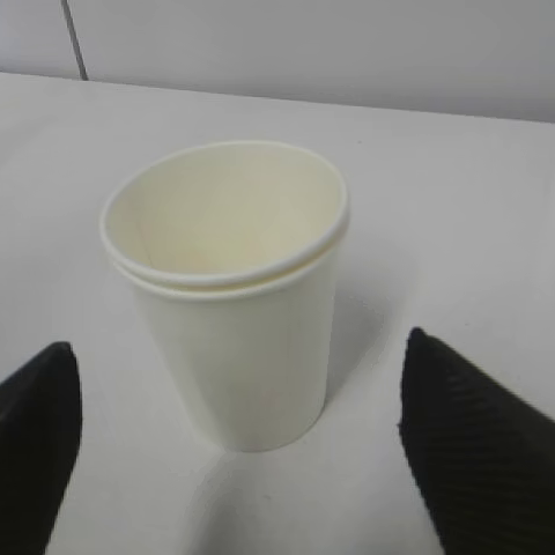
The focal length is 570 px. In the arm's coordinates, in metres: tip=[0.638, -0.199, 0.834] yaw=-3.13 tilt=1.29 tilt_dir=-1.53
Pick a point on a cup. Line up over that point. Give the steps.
Cup: pixel (228, 290)
Going straight down, the gripper lands at: (261, 542)
Error right in the image ≈ -0.003 m
Error up in the image ≈ 0.027 m
Image right, in the arm's axes = (cos(yaw), sin(yaw)) = (cos(-3.13), sin(-3.13)) = (-1.000, -0.012)
Image up, in the arm's axes = (-sin(yaw), cos(yaw)) = (0.012, -1.000)
Move = error right · image right + error up · image up = -0.003 · (-1.000, -0.012) + 0.027 · (0.012, -1.000) = (0.003, -0.027) m
Target = tip + move = (0.638, -0.199) + (0.003, -0.027) = (0.641, -0.226) m
Length of the move = √(0.003² + (-0.027)²) = 0.027 m
Lined up before the move (within 0.02 m)? 0.027 ≥ 0.02, so no
